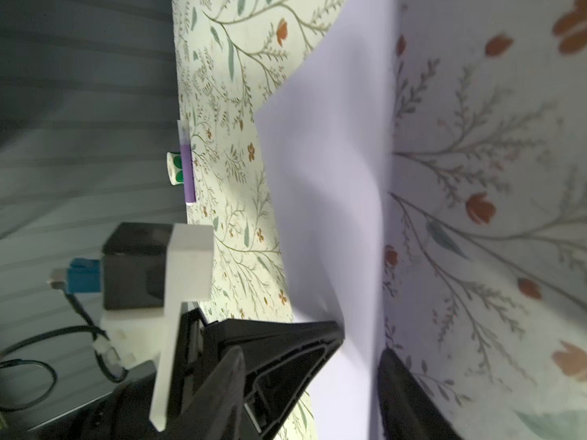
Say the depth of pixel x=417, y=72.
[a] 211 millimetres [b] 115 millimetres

[b]

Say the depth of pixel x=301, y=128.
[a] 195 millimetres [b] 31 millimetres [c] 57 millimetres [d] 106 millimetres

[a]

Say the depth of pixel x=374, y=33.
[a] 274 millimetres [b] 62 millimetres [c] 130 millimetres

[c]

